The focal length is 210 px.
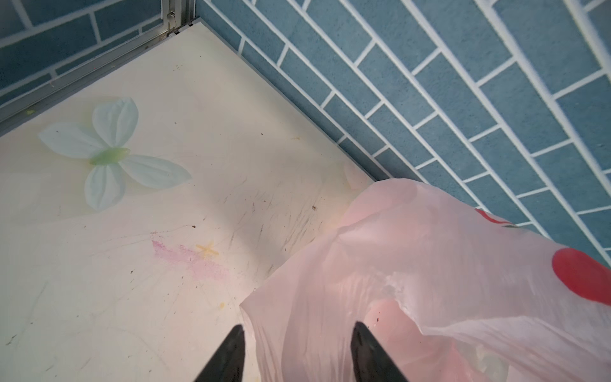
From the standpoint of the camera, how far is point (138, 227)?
20.3cm

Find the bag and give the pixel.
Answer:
(430, 281)

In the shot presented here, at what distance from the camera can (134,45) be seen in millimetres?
299

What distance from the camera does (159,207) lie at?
216 mm

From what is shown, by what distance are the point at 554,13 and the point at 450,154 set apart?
16.1 cm

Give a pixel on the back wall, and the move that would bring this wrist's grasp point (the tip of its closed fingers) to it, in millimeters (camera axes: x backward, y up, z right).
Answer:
(430,99), offset (-193, 189, 180)

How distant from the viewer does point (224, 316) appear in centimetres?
21.4

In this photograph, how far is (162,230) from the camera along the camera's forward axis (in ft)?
0.693

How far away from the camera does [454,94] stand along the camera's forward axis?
0.273 meters

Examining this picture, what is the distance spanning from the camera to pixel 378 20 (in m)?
0.251

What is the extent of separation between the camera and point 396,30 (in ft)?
0.822

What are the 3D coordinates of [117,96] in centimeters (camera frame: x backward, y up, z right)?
(-22.9, 11.3, -19.3)

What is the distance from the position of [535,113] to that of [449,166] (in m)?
0.107

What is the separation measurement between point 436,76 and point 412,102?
0.125 ft

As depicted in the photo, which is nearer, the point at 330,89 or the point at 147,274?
the point at 147,274

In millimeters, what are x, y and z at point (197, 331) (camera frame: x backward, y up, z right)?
(-200, -107, -94)

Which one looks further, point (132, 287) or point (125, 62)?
point (125, 62)

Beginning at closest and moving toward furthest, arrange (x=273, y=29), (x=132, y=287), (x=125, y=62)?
(x=132, y=287), (x=125, y=62), (x=273, y=29)

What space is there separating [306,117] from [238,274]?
26.3cm
